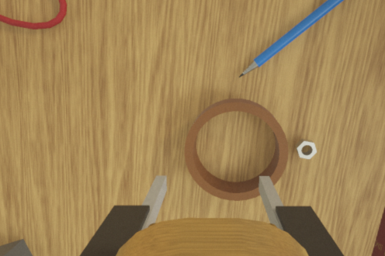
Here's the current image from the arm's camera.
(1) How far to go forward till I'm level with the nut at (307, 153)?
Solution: 0.097 m
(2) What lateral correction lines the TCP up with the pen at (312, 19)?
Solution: 0.082 m to the right
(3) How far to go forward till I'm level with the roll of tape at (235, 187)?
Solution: 0.094 m
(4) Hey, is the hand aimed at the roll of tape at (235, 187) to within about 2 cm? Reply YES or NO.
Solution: NO
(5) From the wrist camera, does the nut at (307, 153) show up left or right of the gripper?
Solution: Right
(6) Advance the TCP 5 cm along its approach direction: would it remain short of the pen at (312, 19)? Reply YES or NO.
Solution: YES
